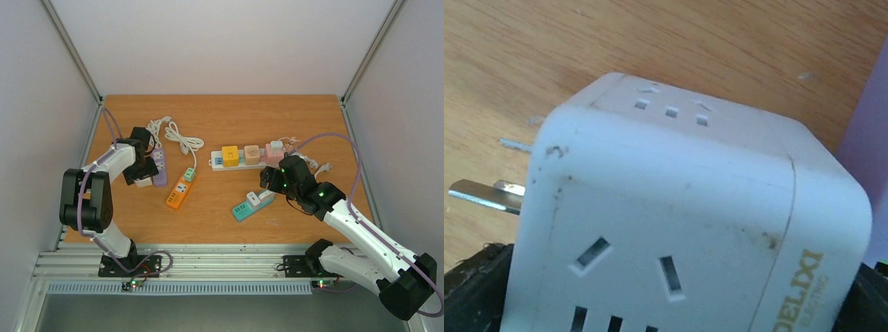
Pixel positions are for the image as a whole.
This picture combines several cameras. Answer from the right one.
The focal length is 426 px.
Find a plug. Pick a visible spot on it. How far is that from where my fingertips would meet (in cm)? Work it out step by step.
Where the fingertips would meet: at (663, 269), depth ≈ 9.5 cm
Plug: at (675, 253), depth ≈ 6.9 cm
Ahead = object depth - fingertip depth = 6.9 - 9.5 = -2.6 cm
Right of the fingertips ≈ 0.2 cm
Down from the fingertips ≈ -1.2 cm
Straight-line distance = √(ahead² + right² + down²) = √((-2.6)² + 0.2² + (-1.2)²) = 2.9 cm
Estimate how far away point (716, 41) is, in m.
0.116
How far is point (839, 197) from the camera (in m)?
0.069
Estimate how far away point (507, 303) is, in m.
0.075
